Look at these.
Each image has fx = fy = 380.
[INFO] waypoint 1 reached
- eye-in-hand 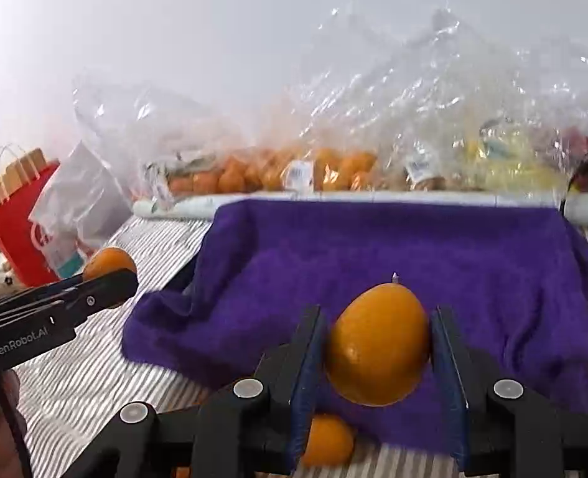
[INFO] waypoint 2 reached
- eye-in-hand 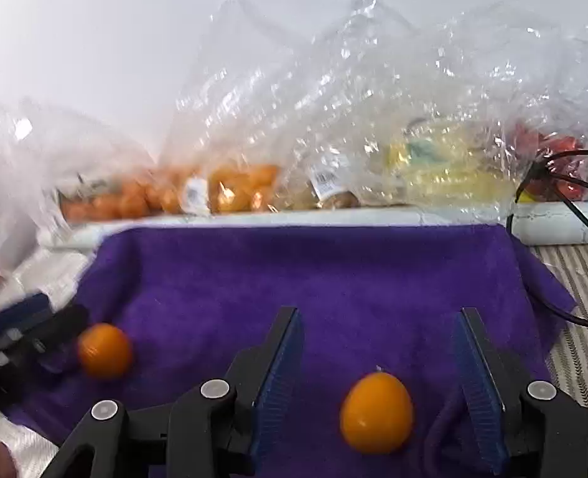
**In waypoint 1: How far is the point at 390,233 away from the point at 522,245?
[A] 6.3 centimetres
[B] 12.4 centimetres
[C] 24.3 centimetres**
[B] 12.4 centimetres

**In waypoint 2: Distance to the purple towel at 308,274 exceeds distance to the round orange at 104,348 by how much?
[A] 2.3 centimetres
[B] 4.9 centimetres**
[B] 4.9 centimetres

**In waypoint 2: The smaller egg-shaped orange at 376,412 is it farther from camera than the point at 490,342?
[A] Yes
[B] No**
[A] Yes

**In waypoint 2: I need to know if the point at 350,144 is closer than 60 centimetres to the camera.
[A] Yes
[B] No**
[A] Yes

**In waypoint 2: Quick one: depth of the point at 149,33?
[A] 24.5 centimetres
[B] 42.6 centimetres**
[B] 42.6 centimetres

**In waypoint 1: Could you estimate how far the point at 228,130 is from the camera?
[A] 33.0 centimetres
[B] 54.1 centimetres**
[B] 54.1 centimetres

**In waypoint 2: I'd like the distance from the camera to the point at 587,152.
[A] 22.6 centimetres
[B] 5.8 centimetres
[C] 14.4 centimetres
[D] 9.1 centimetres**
[A] 22.6 centimetres

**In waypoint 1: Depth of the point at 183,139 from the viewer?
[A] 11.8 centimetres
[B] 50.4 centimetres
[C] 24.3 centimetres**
[B] 50.4 centimetres

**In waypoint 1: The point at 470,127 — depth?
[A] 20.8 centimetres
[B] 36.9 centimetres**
[B] 36.9 centimetres

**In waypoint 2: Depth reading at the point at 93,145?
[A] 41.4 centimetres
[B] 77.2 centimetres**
[A] 41.4 centimetres

